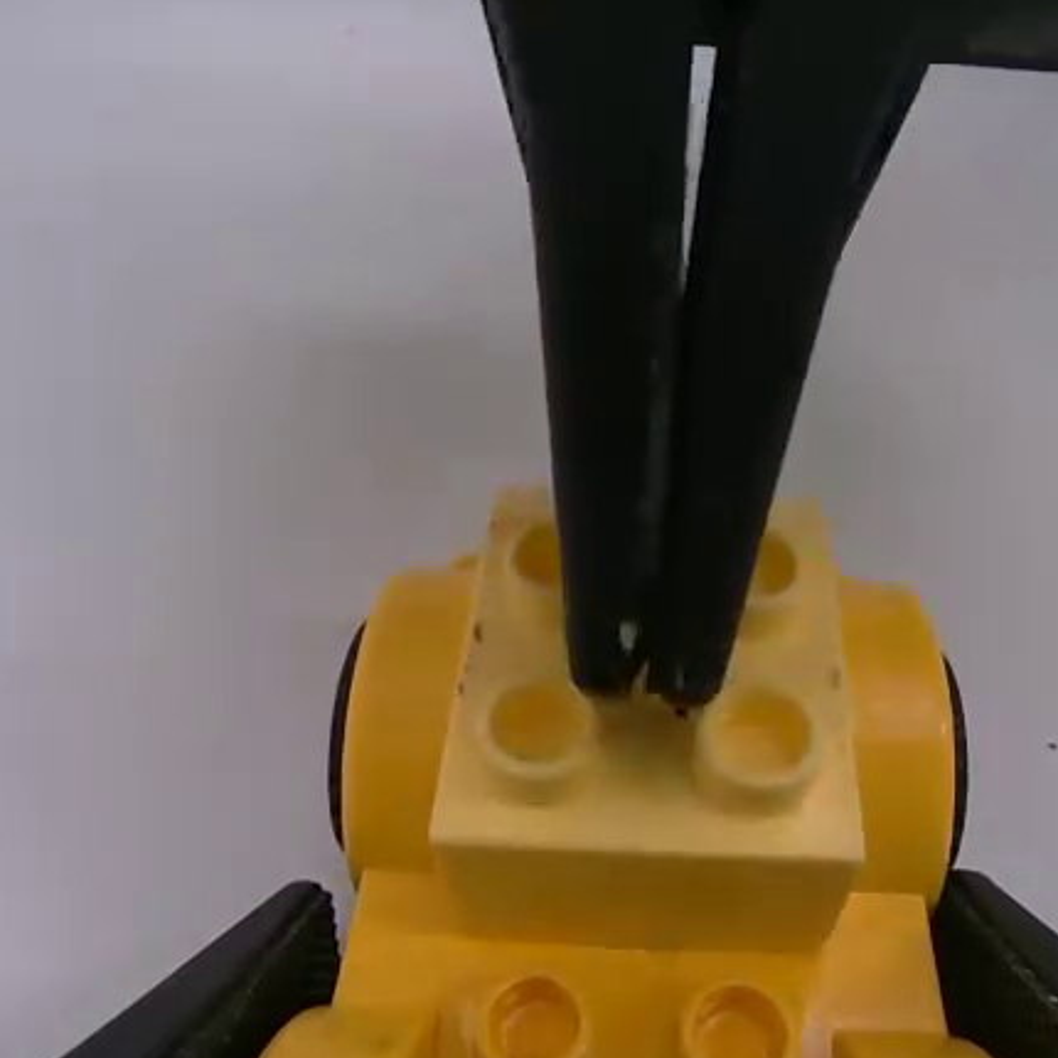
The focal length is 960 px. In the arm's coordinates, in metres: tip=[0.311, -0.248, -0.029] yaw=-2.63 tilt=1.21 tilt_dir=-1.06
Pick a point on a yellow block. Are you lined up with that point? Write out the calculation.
Yellow block: at (601, 823)
Where the gripper would land if it went straight down: (631, 933)
Gap right in the picture: about -0.002 m
Gap up in the picture: about -0.003 m
Picture right, in the arm's axes = (cos(yaw), sin(yaw)) = (cos(-2.63), sin(-2.63)) = (-0.872, -0.490)
Picture up, in the arm's axes = (-sin(yaw), cos(yaw)) = (0.490, -0.872)
Move = gap right * picture right + gap up * picture up = -0.002 * (-0.872, -0.490) + (-0.003) * (0.490, -0.872) = (0.000, 0.004) m
Target = tip + move = (0.311, -0.248) + (0.000, 0.004) = (0.311, -0.244) m
Length of the move = sqrt(0.000^2 + 0.004^2) = 0.004 m
Lined up (within 0.02 m)? 0.004 < 0.02, so yes
